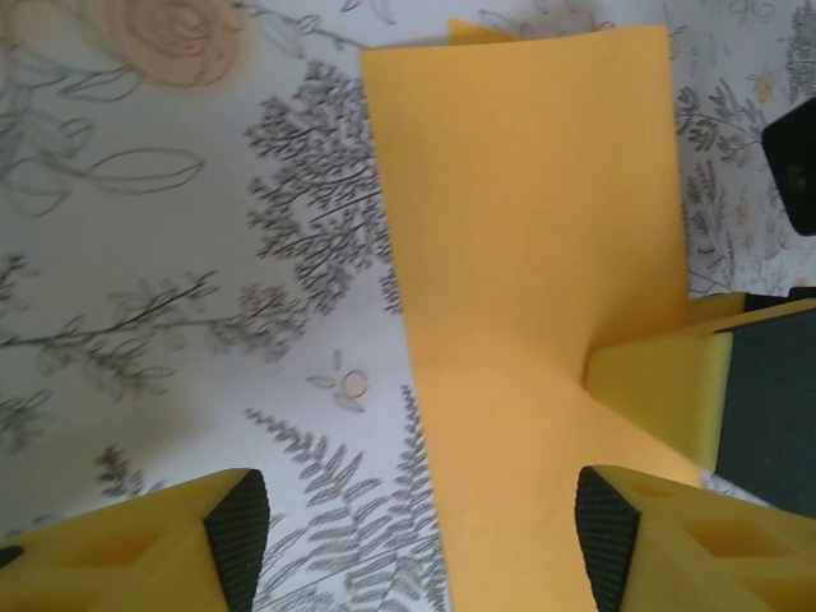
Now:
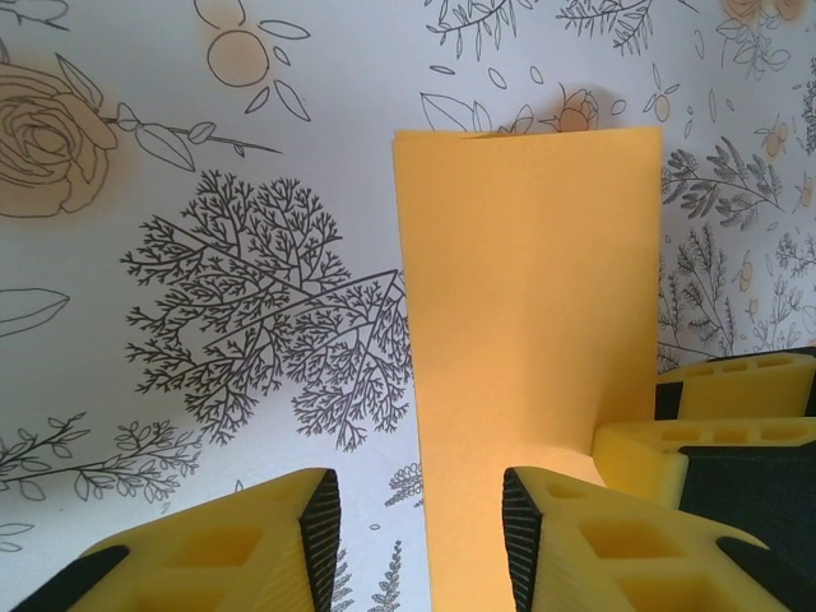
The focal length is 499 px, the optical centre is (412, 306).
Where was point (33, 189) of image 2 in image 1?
[177, 60]
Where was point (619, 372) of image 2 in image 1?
[647, 280]
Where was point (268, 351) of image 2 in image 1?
[361, 231]
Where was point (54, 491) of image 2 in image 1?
[190, 341]
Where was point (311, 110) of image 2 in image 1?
[394, 15]
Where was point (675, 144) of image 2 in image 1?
[683, 81]
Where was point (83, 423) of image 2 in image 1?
[214, 281]
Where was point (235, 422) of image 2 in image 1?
[334, 295]
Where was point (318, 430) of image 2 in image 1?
[401, 310]
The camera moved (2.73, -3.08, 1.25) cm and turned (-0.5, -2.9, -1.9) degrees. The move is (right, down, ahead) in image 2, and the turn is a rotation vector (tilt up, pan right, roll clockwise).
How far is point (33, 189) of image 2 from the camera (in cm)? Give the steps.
Match in image 1: (177, 60)
Lens distortion: small
With the camera's turn undone = (177, 60) rotated by (0.5, 2.9, 1.9) degrees = (214, 53)
Disparity in x = 214 - 33 = 181 px
Pixels from centre = 214 - 412 = -198 px
Depth = (focal length * move right - pixels from centre * move ahead) / disparity = (499 * 2.73 - (-198) * 1.25) / 181 = (1362.27 - (-247.5)) / 181 = 1609.77 / 181 = 8.9 cm
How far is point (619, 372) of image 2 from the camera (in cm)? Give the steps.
Match in image 1: (647, 280)
Lens distortion: small
With the camera's turn undone = (647, 280) rotated by (0.5, 2.9, 1.9) degrees = (680, 283)
Disparity in y = 283 - 372 = -89 px
Pixels from centre = 283 - 306 = -23 px
Depth = (focal length * move down - pixels from centre * move ahead) / disparity = (499 * (-3.08) - (-23) * 1.25) / (-89) = (-1536.92 - (-28.75)) / (-89) = -1508.17 / (-89) = 16.9 cm
